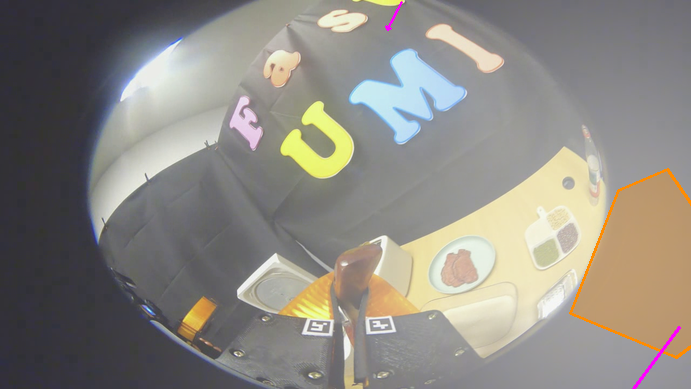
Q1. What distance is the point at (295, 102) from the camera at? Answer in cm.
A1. ~60.7 cm.

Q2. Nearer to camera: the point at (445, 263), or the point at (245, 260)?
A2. The point at (445, 263).

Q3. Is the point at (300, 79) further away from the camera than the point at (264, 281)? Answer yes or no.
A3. Yes.

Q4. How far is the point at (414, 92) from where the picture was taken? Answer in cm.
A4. ~43.3 cm.

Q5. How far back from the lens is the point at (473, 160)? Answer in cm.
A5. ~46.3 cm.

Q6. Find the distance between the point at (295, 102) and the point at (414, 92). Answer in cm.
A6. ~47.6 cm.

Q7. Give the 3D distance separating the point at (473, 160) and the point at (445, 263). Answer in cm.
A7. ~39.6 cm.

